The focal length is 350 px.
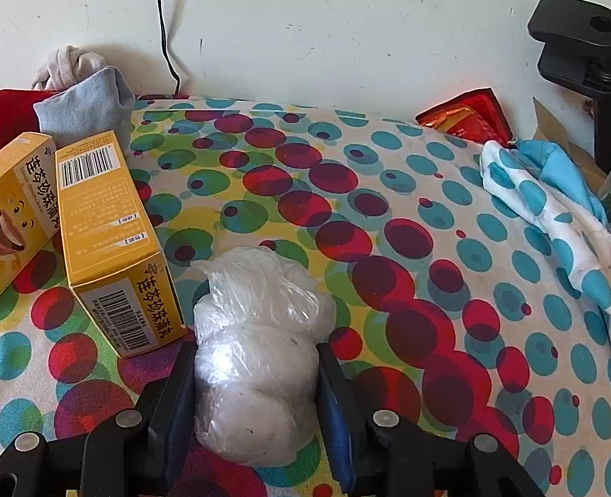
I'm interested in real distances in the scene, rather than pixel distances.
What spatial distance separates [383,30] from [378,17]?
11 millimetres

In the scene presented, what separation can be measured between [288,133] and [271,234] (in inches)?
3.91

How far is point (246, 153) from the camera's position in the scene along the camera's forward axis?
0.215m

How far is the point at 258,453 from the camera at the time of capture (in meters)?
0.078

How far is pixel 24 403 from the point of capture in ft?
0.307

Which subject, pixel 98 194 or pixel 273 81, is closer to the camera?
pixel 98 194

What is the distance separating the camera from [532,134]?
0.894 ft

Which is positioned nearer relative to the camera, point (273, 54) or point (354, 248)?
point (354, 248)

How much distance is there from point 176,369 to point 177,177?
0.134 m

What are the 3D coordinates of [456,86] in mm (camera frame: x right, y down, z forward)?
(131, -135, 250)

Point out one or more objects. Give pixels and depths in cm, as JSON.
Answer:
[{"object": "bag", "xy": [257, 362], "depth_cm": 8.9}]

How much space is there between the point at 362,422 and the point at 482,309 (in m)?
0.109

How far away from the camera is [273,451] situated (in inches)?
3.12

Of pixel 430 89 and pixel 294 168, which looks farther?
pixel 430 89

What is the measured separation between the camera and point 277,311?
102 mm

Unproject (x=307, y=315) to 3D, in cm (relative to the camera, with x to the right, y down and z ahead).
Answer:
(0.1, 2.1, 10.5)

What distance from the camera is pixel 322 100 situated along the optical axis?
0.884ft

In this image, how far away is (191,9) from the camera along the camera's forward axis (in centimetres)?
21.0
